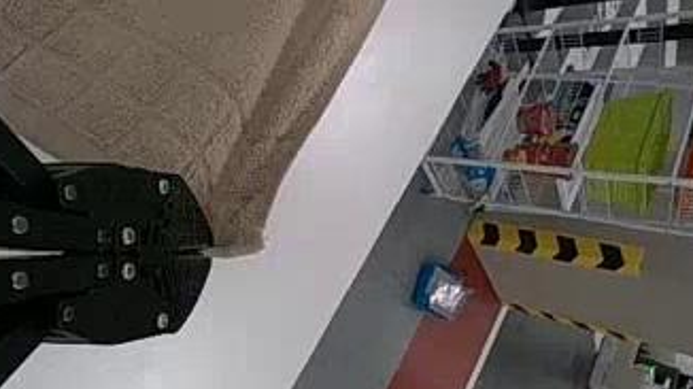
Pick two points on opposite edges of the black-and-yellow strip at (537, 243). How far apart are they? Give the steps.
Physical span ≈ 78.7 cm
Edges: (471, 231), (640, 262)
Apparent span = sqrt((640 - 471)^2 + (262 - 231)^2) = 172 px
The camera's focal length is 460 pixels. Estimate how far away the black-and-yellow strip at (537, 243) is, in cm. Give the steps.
Distance = focal length * physical span / apparent span = 460 * 78.7 / 172 = 210.5 cm
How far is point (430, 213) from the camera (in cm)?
211.4
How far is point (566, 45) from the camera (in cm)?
202.8
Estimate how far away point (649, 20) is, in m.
1.616
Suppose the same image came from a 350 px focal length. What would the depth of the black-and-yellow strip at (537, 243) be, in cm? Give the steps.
Distance = focal length * physical span / apparent span = 350 * 78.7 / 172 = 160.1 cm
